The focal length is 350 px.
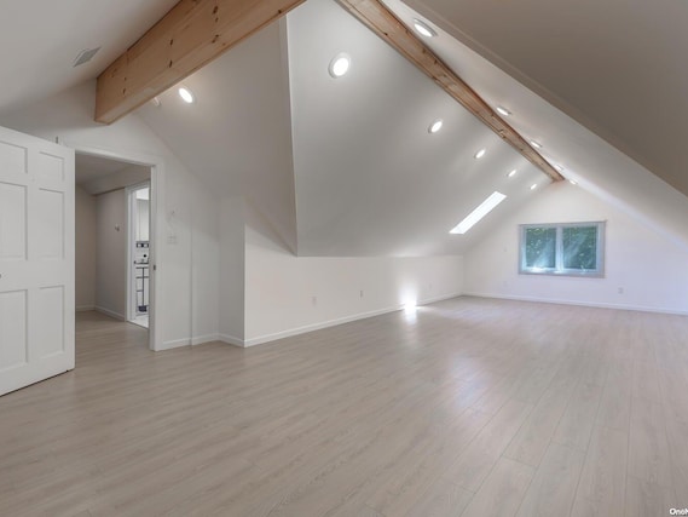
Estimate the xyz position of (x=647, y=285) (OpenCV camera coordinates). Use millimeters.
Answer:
(5518, 488, 6567)

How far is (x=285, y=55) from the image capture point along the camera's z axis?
219cm

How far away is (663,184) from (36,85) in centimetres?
423

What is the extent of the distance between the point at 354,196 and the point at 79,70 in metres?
2.57

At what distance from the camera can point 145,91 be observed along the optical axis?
2.48 metres

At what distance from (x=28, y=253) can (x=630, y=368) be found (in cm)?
536

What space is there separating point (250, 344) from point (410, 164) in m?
2.70

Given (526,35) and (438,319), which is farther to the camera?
(438,319)

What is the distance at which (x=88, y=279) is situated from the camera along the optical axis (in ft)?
20.9

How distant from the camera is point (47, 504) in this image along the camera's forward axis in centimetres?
152

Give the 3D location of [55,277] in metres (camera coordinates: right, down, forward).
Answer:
(-2.45, 0.17, 2.95)

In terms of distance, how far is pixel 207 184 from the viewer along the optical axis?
4.08 m

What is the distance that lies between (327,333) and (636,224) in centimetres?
615

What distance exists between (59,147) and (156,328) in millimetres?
1931

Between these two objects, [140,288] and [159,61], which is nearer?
[159,61]

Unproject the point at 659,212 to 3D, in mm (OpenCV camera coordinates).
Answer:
(3044, -442, 3487)

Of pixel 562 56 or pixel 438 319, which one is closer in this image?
pixel 562 56

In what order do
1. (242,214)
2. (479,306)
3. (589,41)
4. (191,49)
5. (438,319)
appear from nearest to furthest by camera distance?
(589,41), (191,49), (242,214), (438,319), (479,306)

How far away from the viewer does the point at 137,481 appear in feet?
5.50

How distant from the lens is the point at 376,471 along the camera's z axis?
70.4 inches

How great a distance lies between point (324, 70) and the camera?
2.41m

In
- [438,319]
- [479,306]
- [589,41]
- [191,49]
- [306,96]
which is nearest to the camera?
[589,41]

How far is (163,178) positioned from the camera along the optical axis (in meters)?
3.77
